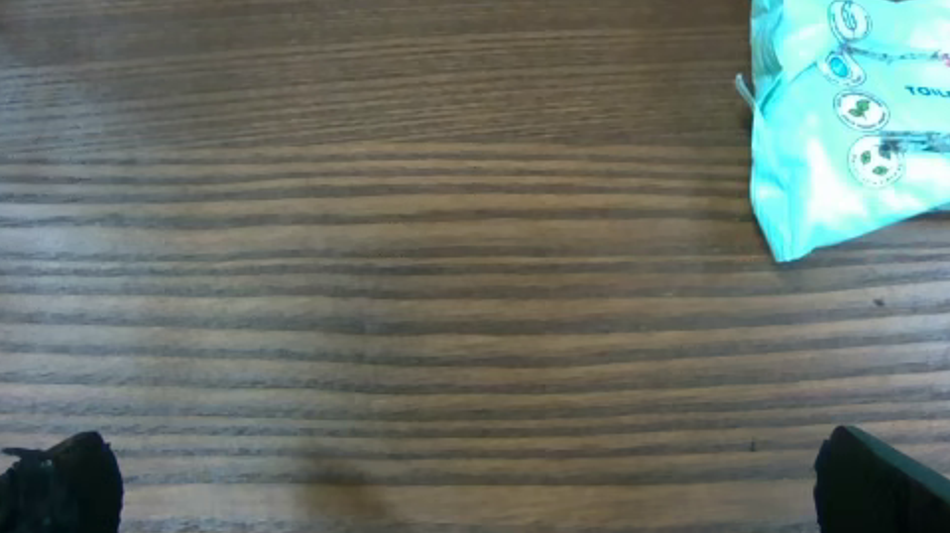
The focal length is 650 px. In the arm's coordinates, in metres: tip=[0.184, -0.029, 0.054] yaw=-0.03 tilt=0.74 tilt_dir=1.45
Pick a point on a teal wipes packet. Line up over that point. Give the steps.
Teal wipes packet: at (933, 102)
Going straight down, the gripper lands at: (454, 449)
Gap right in the picture ≈ 0.126 m
Gap up in the picture ≈ 0.092 m
Picture right, in the arm's axes = (cos(yaw), sin(yaw)) = (cos(-0.03), sin(-0.03)) = (1.000, -0.030)
Picture up, in the arm's axes = (-sin(yaw), cos(yaw)) = (0.030, 1.000)
Move = gap right * picture right + gap up * picture up = 0.126 * (1.000, -0.030) + 0.092 * (0.030, 1.000) = (0.129, 0.088) m
Goal = tip + move = (0.184, -0.029) + (0.129, 0.088) = (0.313, 0.059) m
Length of the move = sqrt(0.129^2 + 0.088^2) = 0.156 m
Lined up before moving (within 0.02 m)? 0.156 >= 0.02, so no
